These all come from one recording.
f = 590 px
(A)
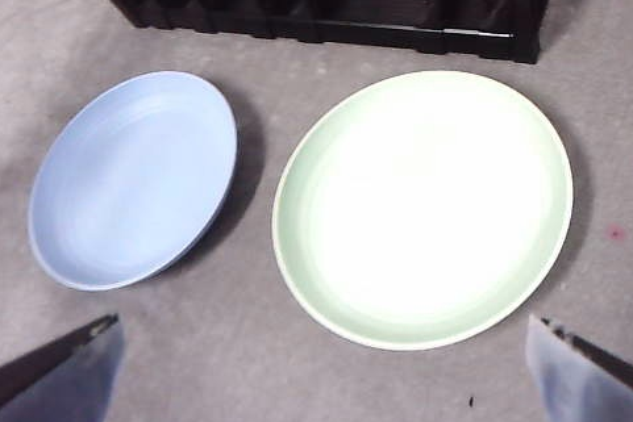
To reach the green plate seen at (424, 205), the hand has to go right.
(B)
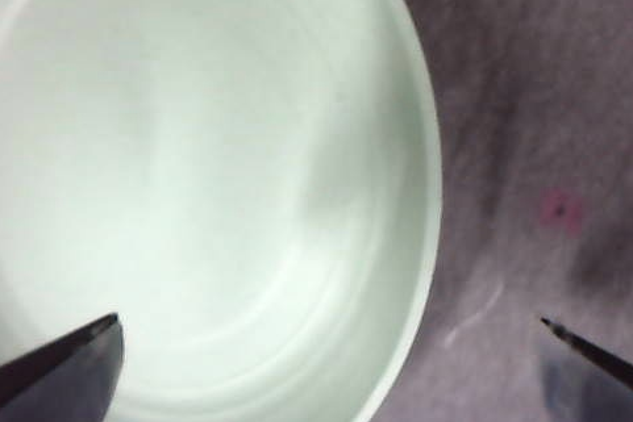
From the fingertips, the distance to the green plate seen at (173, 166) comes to 9.0 cm.
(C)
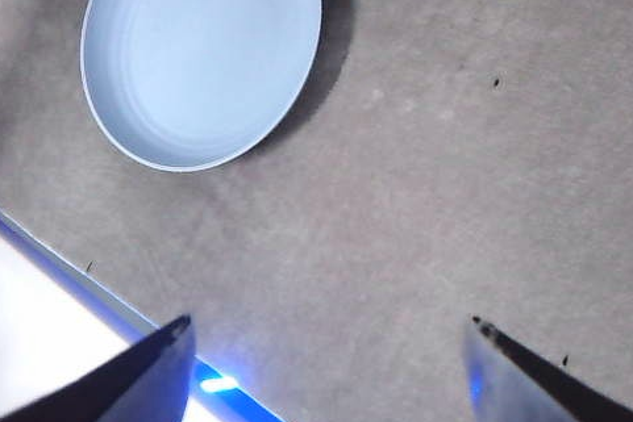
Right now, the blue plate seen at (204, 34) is 35.5 cm from the gripper tips.
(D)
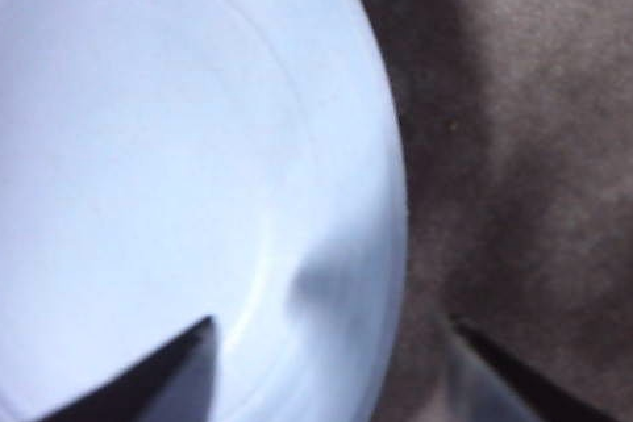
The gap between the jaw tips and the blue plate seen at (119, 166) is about 7.9 cm.
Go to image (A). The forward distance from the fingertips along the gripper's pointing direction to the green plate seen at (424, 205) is 27.2 cm.
